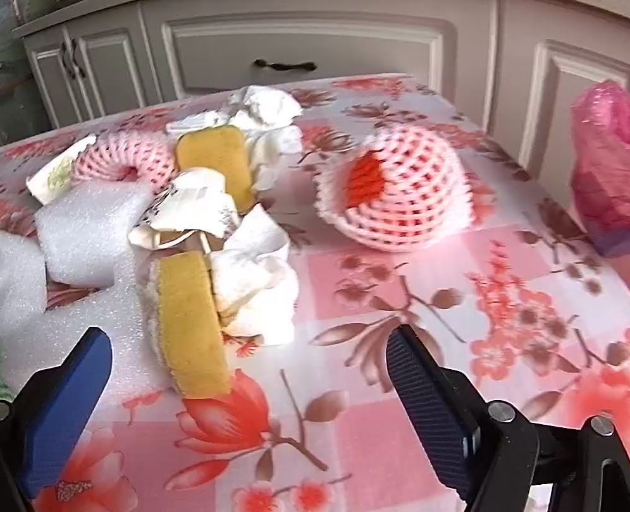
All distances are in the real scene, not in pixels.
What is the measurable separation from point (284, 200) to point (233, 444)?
0.20 meters

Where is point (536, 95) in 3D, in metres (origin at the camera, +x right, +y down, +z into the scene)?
(0.344, -0.229, 0.484)

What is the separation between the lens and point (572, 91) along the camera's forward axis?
0.45m

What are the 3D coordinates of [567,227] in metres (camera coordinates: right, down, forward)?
(0.213, -0.019, 0.276)

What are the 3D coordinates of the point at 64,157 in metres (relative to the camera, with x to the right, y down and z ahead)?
(-0.245, -0.096, 0.319)

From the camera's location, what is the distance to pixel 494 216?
0.29 meters

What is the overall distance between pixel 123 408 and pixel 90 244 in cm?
10.5

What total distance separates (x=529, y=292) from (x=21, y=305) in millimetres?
306

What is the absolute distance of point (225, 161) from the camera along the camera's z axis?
0.27 meters

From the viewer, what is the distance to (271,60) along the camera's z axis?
2.179 ft

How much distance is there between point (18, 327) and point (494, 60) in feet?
2.06

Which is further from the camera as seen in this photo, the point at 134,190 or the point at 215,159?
the point at 215,159

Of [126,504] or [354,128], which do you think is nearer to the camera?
[126,504]

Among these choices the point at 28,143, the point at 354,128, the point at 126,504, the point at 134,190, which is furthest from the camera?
the point at 28,143

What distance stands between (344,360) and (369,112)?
1.095ft

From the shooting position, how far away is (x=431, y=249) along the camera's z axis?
26.6 cm

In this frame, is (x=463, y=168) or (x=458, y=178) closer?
(x=458, y=178)

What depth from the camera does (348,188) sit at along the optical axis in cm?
23.4

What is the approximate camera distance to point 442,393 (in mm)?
88

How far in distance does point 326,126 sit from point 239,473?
36.0 centimetres

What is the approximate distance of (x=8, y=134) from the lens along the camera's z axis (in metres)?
1.24

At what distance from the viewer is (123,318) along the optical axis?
16.6 centimetres

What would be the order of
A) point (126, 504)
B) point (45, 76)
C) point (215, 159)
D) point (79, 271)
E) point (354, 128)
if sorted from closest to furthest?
point (126, 504) → point (79, 271) → point (215, 159) → point (354, 128) → point (45, 76)
